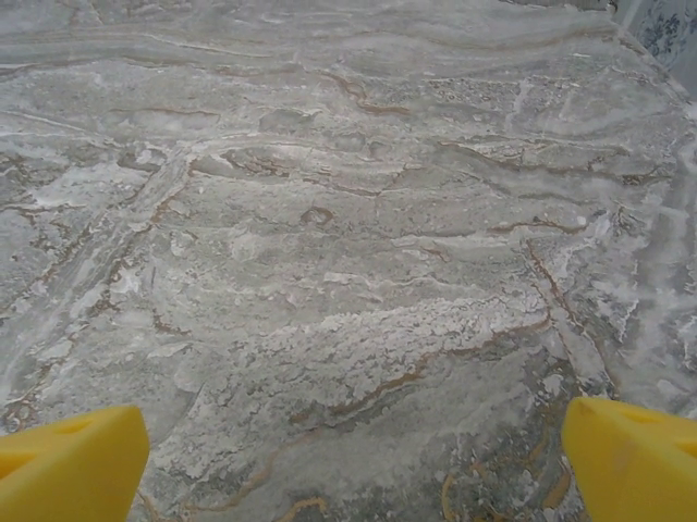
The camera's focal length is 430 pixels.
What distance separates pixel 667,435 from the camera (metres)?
Looks like 0.071 metres.

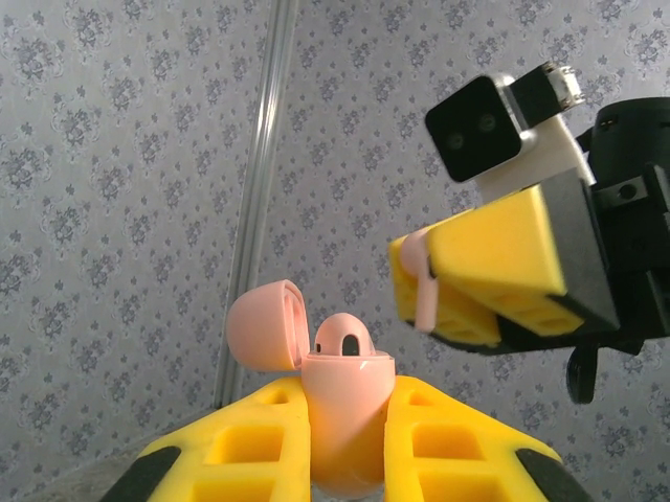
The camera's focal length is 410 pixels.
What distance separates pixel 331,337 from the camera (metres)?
Looks like 0.089 metres.

